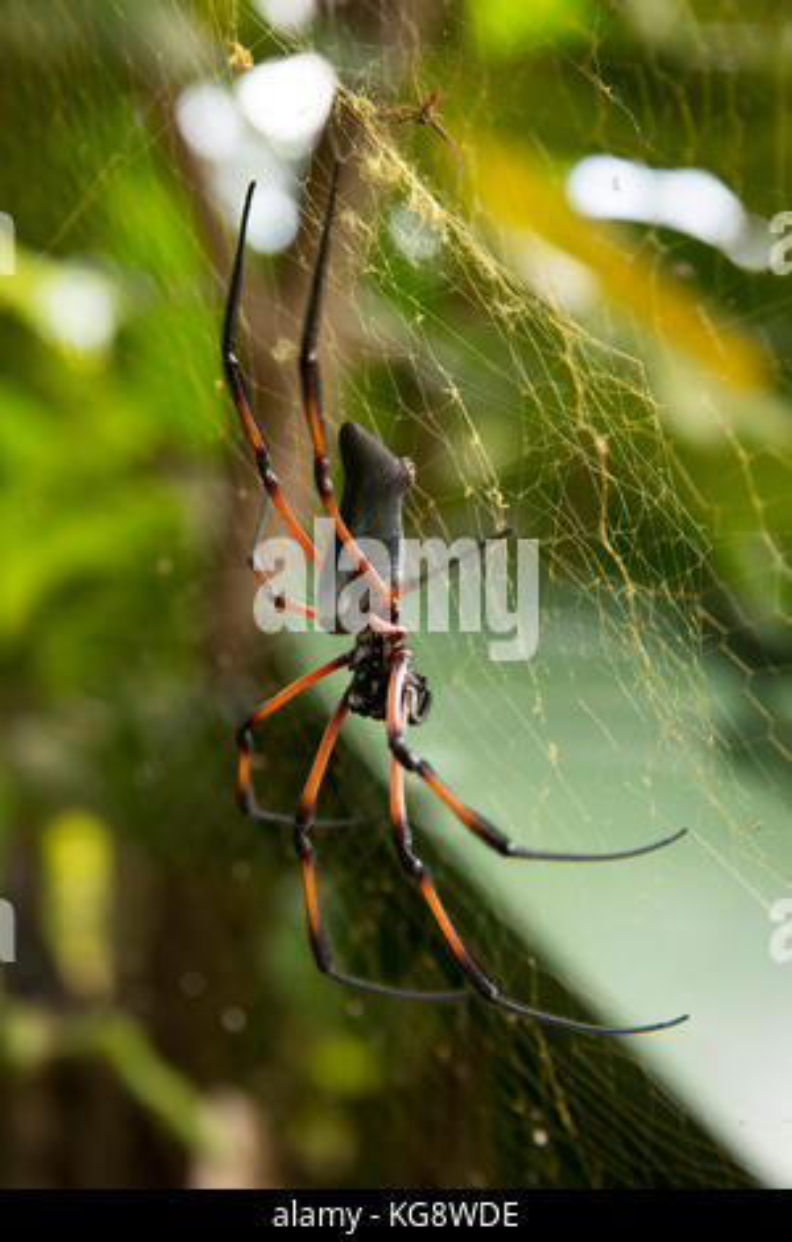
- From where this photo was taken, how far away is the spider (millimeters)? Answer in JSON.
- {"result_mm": 226}
